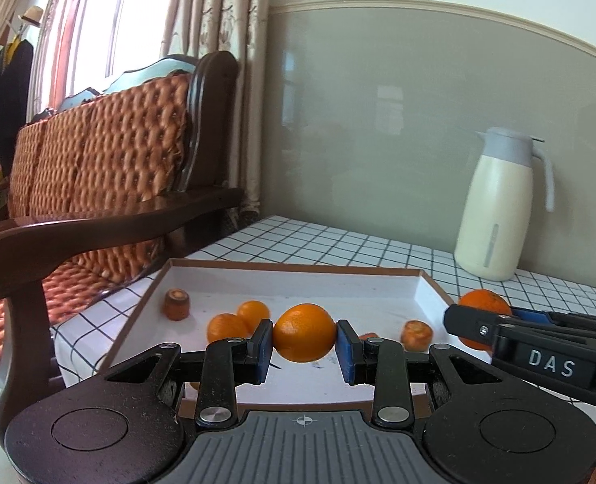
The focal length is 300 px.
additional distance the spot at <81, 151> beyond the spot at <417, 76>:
22.2 centimetres
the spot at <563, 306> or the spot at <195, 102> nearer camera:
The spot at <563, 306>
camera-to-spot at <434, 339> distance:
30.5 centimetres
